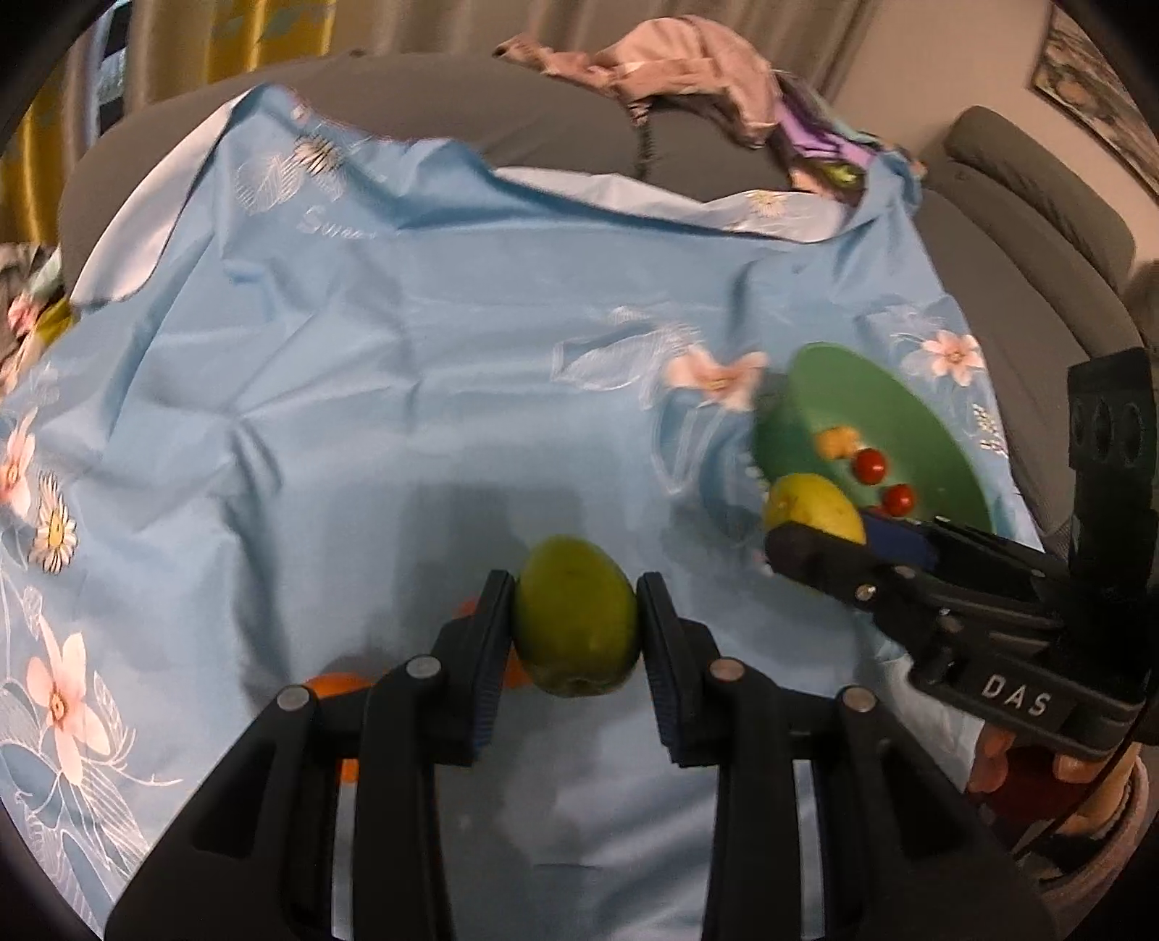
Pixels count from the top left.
To blur out the part of the blue cloth at column 384, row 367 for privacy, which half of the image can stay sharp, right or left? Answer: right
Turning the photo upside down by flipping it top to bottom, on which side would the green bowl at column 834, row 386 appear, right or left? Answer: right
